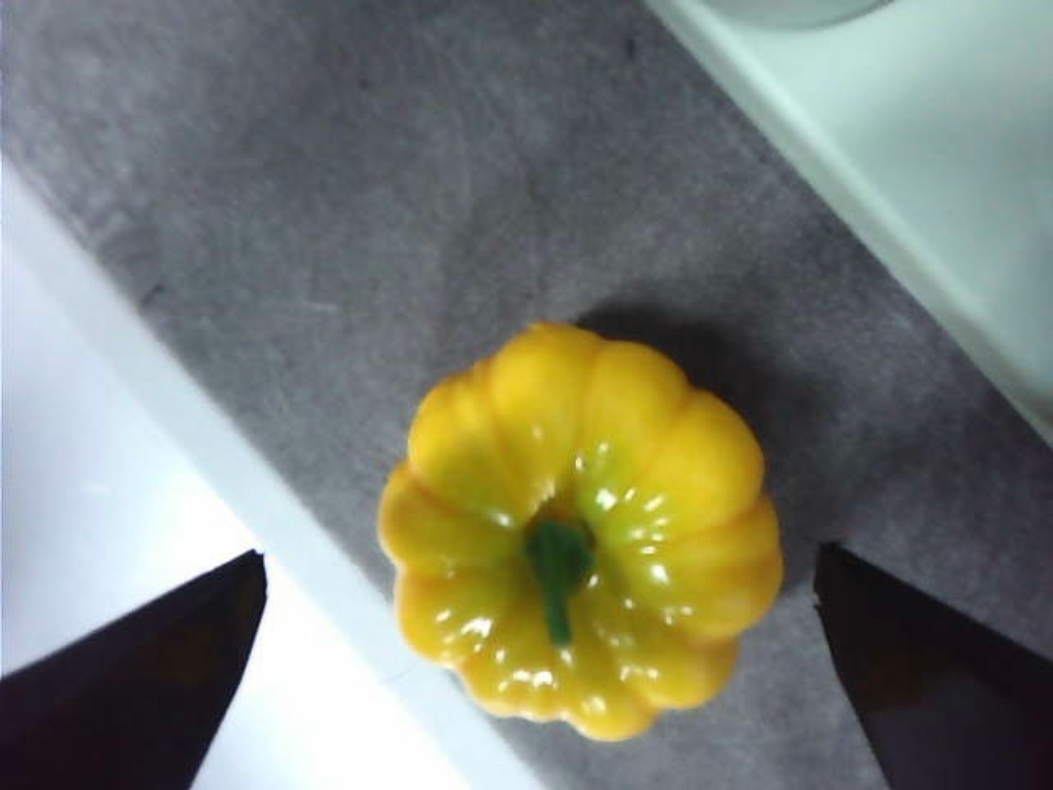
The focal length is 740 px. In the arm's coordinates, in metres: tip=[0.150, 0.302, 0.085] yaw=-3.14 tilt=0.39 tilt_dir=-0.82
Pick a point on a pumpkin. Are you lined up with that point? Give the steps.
Pumpkin: pixel (576, 527)
Spot straight below the gripper: (556, 557)
Gap right in the picture ≈ 0.002 m
Gap up in the picture ≈ 0.005 m
Picture right, in the arm's axes = (cos(yaw), sin(yaw)) = (cos(-3.14), sin(-3.14)) = (-1.000, -0.002)
Picture up, in the arm's axes = (-sin(yaw), cos(yaw)) = (0.002, -1.000)
Move = gap right * picture right + gap up * picture up = 0.002 * (-1.000, -0.002) + 0.005 * (0.002, -1.000) = (-0.002, -0.005) m
New position = tip + move = (0.150, 0.302) + (-0.002, -0.005) = (0.148, 0.297) m
Distance to move = sqrt((-0.002)^2 + (-0.005)^2) = 0.005 m
Lined up (within 0.02 m)? 0.005 < 0.02, so yes
